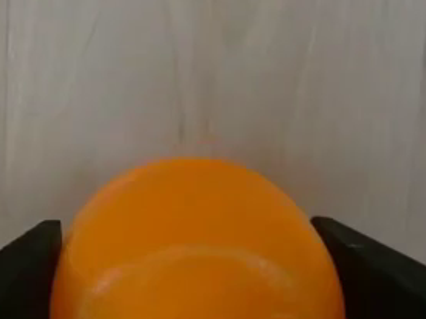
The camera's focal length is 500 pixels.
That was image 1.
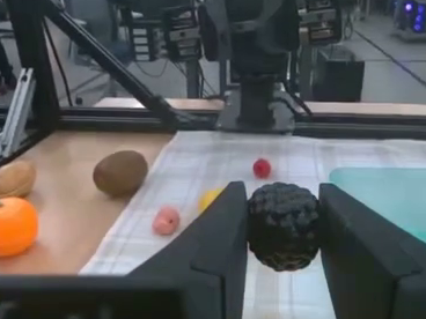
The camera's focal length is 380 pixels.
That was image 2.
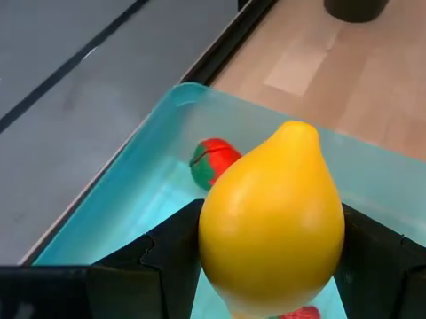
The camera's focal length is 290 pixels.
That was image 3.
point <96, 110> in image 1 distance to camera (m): 0.109
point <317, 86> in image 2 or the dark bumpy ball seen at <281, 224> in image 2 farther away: point <317, 86> in image 2
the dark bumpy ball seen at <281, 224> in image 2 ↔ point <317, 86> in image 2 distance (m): 2.406
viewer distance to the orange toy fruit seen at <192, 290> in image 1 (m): 0.070
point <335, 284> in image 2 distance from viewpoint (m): 0.087
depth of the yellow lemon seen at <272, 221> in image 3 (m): 0.072
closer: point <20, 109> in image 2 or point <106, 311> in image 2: point <106, 311> in image 2
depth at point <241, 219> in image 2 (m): 0.085
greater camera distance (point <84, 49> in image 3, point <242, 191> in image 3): point <84, 49> in image 3
